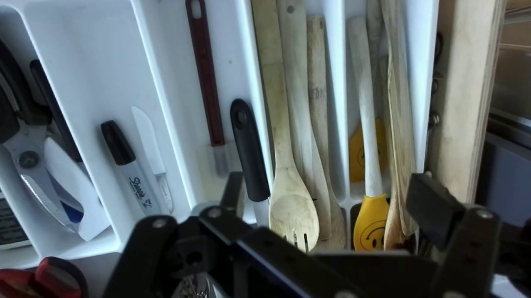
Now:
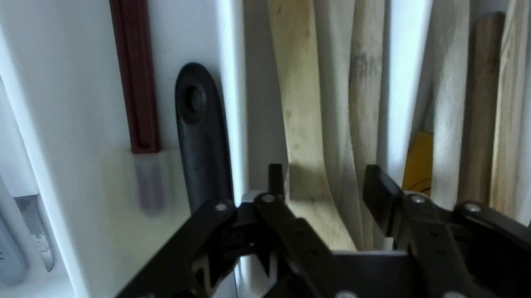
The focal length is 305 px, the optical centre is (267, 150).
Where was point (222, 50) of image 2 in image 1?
[252, 93]
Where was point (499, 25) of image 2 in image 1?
[387, 63]
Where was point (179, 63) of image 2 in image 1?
[231, 99]
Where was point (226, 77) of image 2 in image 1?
[255, 106]
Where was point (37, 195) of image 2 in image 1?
[165, 172]
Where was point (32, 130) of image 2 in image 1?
[177, 139]
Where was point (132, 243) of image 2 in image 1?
[213, 193]
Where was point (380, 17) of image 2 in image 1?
[325, 69]
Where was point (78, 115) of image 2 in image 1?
[187, 130]
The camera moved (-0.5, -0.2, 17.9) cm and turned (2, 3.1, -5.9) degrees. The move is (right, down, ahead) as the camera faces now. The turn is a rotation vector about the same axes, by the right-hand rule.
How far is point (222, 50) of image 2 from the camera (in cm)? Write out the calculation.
In image 1: (252, 93)
Lens distortion: small
Without the rotation = (252, 93) rotated by (-2, -3.1, 5.9) degrees = (241, 102)
Disparity in y = 102 - 50 = 52 px
Pixels from centre = 102 - 150 = -48 px
Depth = (focal length · move down - pixels from centre · move ahead) / disparity = (305 · (-0.2) - (-48) · 17.9) / 52 = (-61 - (-859.2)) / 52 = 798.2 / 52 = 15.4 cm
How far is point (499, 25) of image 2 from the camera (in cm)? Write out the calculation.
In image 1: (387, 63)
Lens distortion: small
Without the rotation = (387, 63) rotated by (-2, -3.1, 5.9) degrees = (375, 88)
Disparity in x = 375 - 499 = -124 px
Pixels from centre = 375 - 267 = 108 px
Depth = (focal length · move right - pixels from centre · move ahead) / disparity = (305 · (-0.5) - 108 · 17.9) / (-124) = (-152.5 - 1933.2) / (-124) = -2085.7 / (-124) = 16.8 cm
